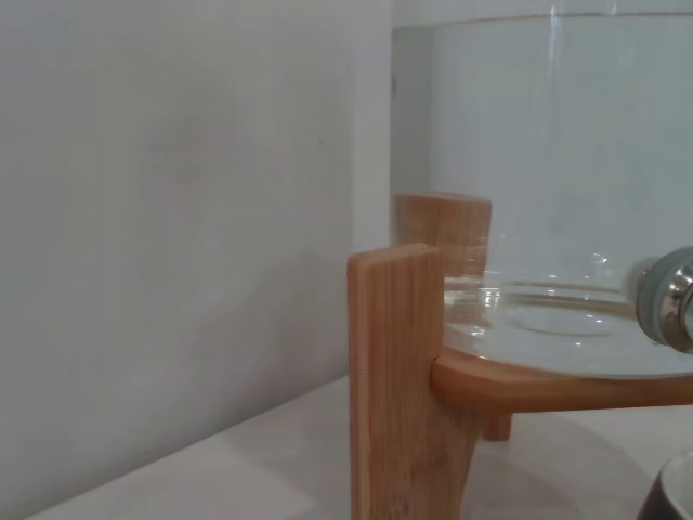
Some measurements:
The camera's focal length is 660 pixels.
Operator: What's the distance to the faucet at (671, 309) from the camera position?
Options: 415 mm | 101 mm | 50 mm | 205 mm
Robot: 205 mm
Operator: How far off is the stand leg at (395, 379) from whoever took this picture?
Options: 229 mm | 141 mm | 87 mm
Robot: 229 mm
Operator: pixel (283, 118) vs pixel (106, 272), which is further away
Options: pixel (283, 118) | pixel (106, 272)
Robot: pixel (283, 118)
